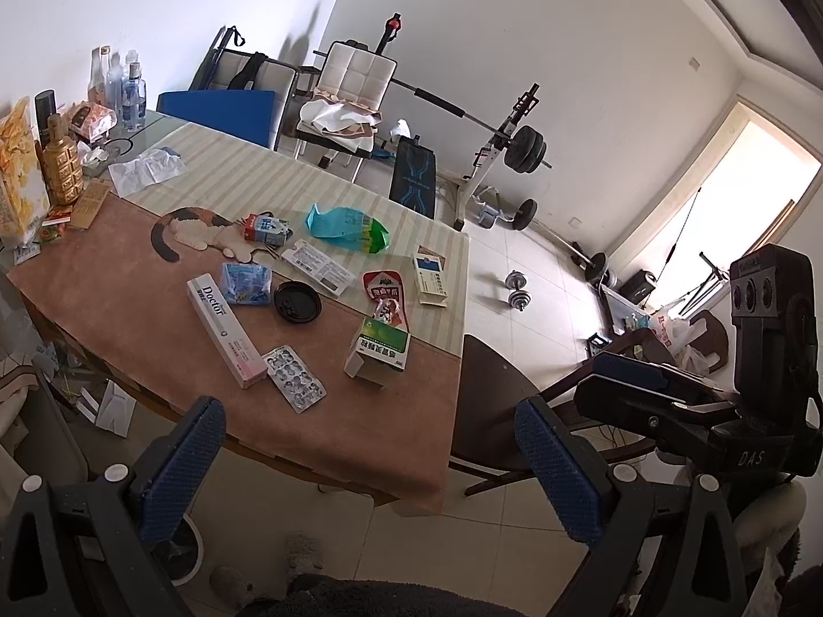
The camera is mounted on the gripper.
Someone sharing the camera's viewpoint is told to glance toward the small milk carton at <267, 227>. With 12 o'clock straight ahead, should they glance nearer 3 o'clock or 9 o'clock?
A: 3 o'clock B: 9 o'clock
B
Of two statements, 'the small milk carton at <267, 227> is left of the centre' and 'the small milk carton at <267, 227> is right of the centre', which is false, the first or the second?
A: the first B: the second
B
